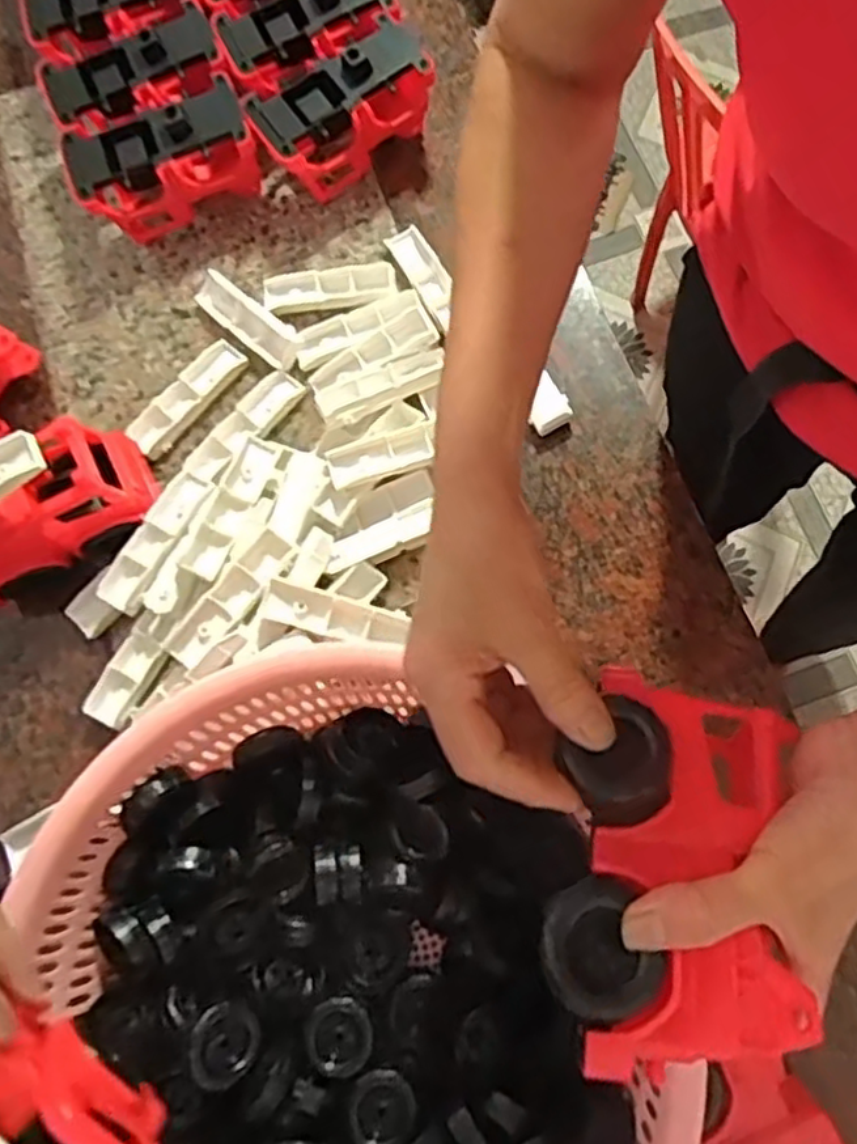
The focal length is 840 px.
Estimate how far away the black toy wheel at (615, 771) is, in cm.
34.8
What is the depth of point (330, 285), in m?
0.72
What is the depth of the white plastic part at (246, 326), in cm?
72.1
